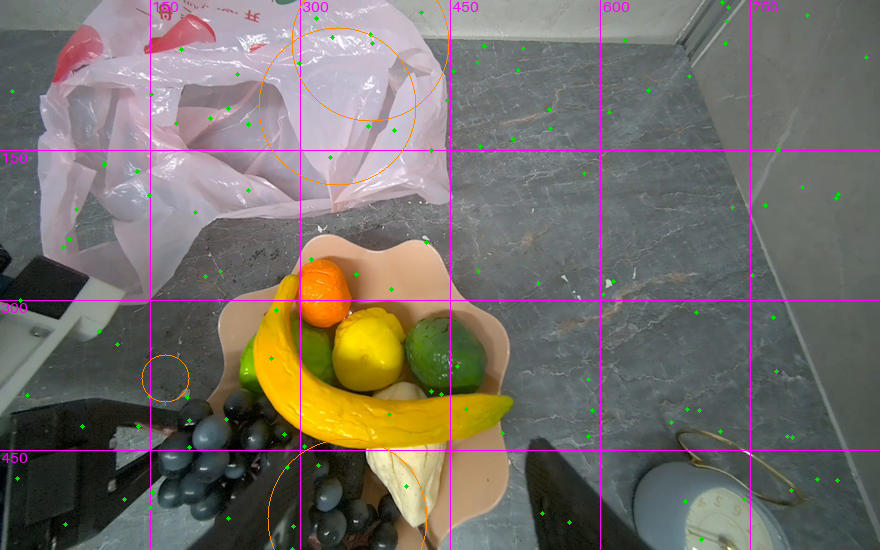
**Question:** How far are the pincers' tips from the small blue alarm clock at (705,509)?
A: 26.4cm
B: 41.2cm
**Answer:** A

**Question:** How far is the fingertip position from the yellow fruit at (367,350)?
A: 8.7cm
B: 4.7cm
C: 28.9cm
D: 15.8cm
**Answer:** D

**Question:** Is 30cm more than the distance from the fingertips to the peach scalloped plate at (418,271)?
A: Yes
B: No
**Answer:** A

